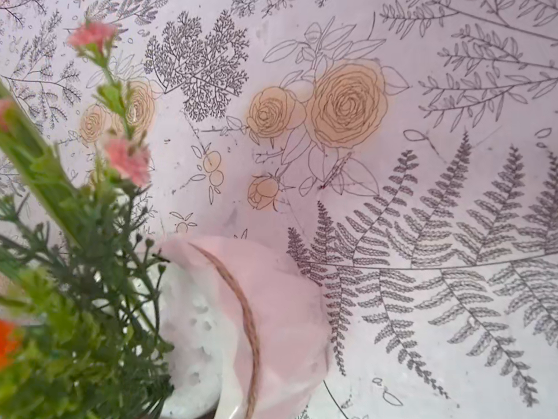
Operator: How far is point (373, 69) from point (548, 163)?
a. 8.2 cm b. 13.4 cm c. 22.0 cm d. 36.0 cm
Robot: a.
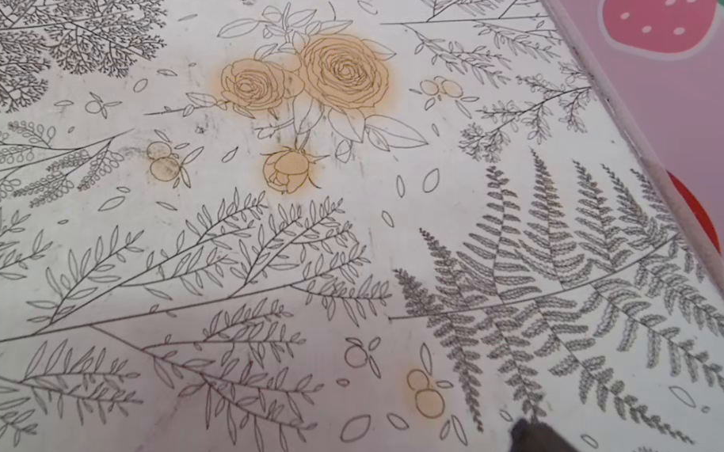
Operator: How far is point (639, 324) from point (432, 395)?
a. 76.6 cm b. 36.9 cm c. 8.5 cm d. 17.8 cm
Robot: c.
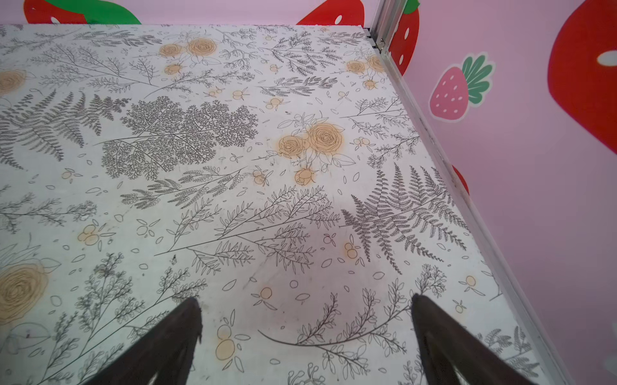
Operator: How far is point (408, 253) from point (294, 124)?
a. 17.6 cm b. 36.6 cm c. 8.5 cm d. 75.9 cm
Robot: a.
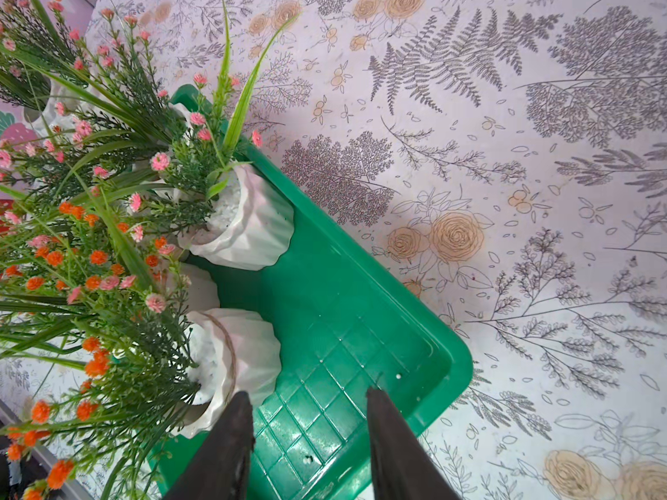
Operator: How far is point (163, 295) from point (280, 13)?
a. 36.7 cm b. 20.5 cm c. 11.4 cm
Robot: a.
